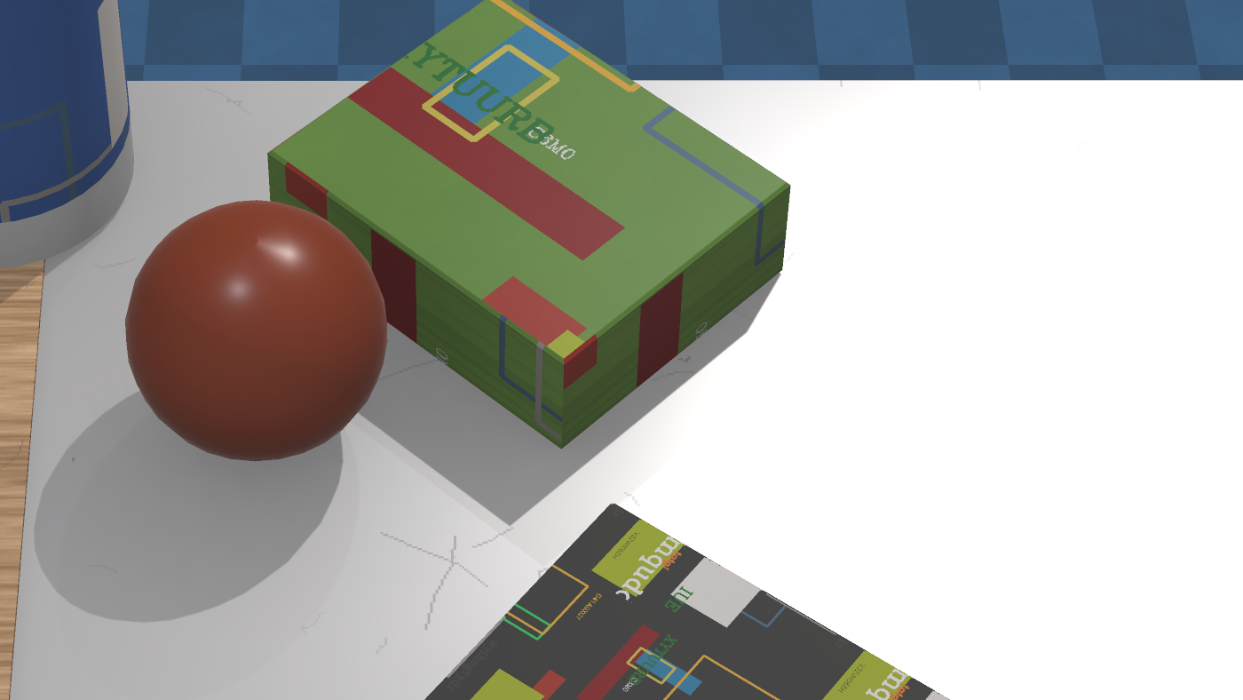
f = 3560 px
Input: I want to know how far the ball at (256, 330) is from the camera. Give it in cm. Tell me briefly.
Output: Maybe 75 cm.
Input: From the viewpoint of this shot, is the box at (536, 214) under 40 cm away?
Output: nope
Input: how much behind the spot at (550, 424) is the spot at (1237, 16)
Give it in cm. Tell me briefly.
Output: Roughly 121 cm.
Input: What distance is the spot at (407, 43) from the camera at? Give it in cm. Answer in a sentence.
Output: The depth is 197 cm.
Input: What's the distance to the spot at (839, 606) from the camera position? Give it in cm. Tell me briefly.
Output: About 77 cm from the camera.
